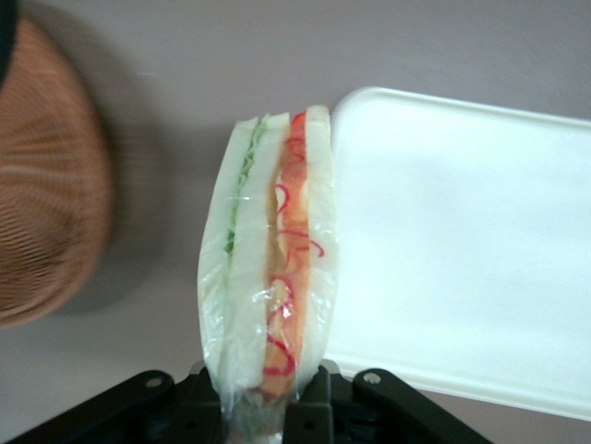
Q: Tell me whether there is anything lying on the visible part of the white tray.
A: No, the visible part of the white tray is empty.
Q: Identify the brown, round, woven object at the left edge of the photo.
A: It is a wicker basket.
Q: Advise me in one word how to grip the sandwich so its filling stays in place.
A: Gently
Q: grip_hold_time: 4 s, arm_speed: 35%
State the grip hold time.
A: The grip hold time is 4 s.
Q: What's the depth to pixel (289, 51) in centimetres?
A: About 28.4 centimeters.
